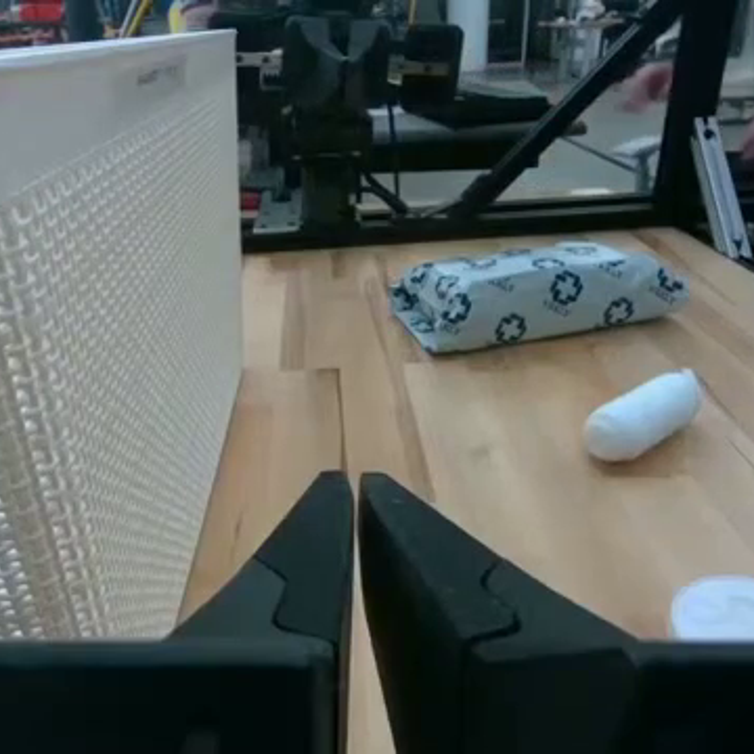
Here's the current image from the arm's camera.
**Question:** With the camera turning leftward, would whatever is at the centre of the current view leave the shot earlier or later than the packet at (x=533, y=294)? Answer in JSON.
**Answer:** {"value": "later"}

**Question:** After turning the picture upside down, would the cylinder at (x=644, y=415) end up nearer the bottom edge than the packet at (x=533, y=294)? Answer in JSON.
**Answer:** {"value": "no"}

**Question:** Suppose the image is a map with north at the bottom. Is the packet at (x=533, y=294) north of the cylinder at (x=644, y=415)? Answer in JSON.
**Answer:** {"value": "no"}

